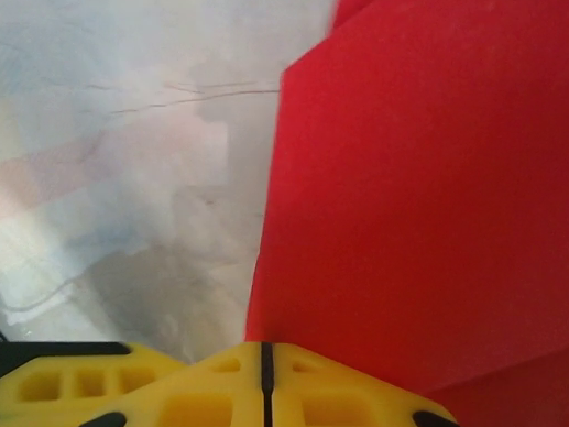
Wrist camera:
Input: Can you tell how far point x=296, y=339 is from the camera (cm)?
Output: 8.9 centimeters
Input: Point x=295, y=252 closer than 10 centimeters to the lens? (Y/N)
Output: Y
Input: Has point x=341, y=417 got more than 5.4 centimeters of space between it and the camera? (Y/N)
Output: Y
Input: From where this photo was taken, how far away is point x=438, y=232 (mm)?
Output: 62 millimeters
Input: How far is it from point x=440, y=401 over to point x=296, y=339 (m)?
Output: 0.029 meters
